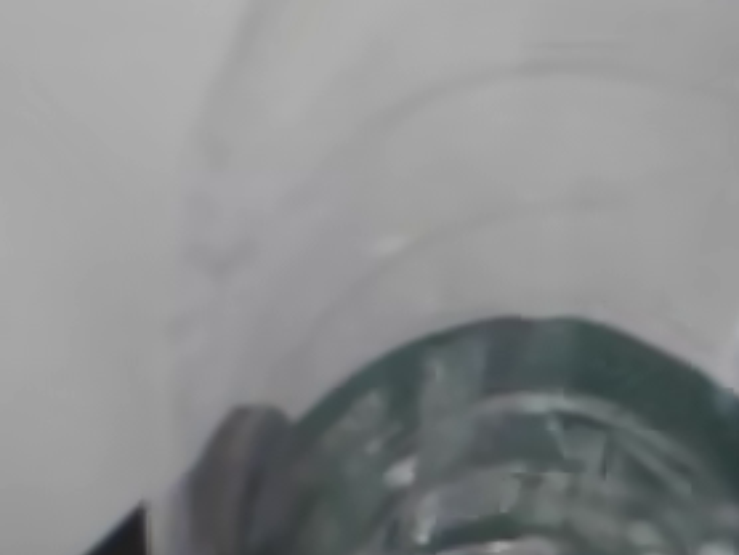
Operator: Could you check if the point at (30, 497) is closer to the camera than 10 cm?
Robot: no
Operator: Could you check if the point at (155, 479) is closer to the camera than 10 cm?
Robot: no
Operator: Could you check if the point at (158, 9) is closer to the camera than 60 cm?
Robot: yes
Operator: Could you check if the point at (3, 389) is closer to the camera than 50 cm?
Robot: yes
Operator: Could you check if the point at (14, 285) is closer to the camera than 70 cm?
Robot: yes
Operator: Could you check if the point at (128, 128) is closer to the camera than 20 cm?
Robot: no
Operator: I'm wondering how far the point at (158, 9) is from the point at (3, 389).
Robot: About 10.4 cm, straight-line.
